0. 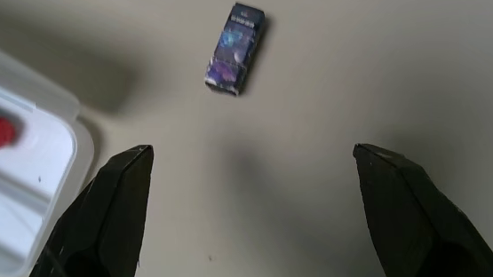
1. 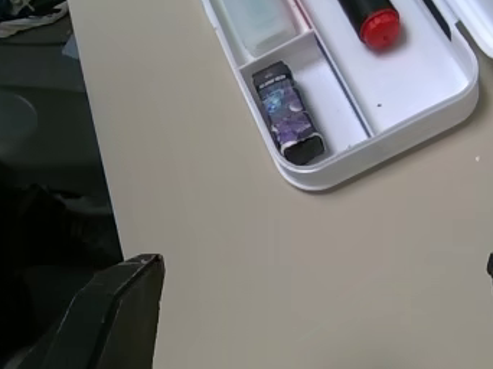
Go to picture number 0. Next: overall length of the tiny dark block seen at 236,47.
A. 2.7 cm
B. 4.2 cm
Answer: B
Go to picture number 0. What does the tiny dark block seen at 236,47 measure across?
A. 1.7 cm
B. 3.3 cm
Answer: A
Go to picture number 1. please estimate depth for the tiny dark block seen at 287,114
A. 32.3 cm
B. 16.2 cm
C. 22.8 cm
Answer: C
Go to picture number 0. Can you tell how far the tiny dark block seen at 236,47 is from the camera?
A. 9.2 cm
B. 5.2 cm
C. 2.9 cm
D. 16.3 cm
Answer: D
